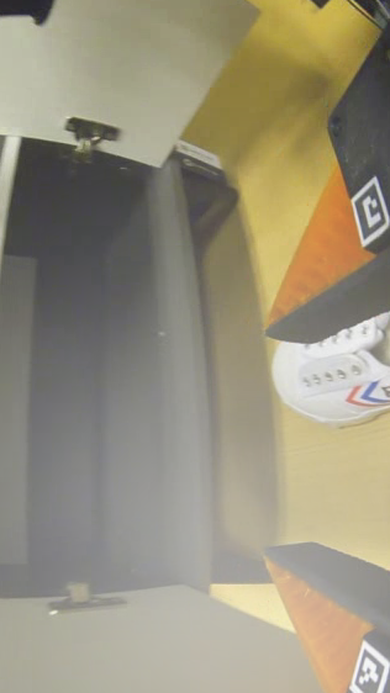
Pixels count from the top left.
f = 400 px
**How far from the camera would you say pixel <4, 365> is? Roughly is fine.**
It's 52 cm away.

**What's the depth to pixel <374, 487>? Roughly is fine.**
30 cm.

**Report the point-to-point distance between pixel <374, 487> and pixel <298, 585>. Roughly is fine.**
About 23 cm, straight-line.

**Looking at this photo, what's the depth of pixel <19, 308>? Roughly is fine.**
Its depth is about 56 cm.

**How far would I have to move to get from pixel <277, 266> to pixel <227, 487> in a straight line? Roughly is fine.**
Estimated: 28 cm.

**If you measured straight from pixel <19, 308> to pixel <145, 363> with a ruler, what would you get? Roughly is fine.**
Looks like 27 cm.

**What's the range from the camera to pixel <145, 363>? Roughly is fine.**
Roughly 47 cm from the viewpoint.

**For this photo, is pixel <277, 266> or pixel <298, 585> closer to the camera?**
Should be pixel <298, 585>.

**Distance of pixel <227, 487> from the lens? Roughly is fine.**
47 cm, roughly.

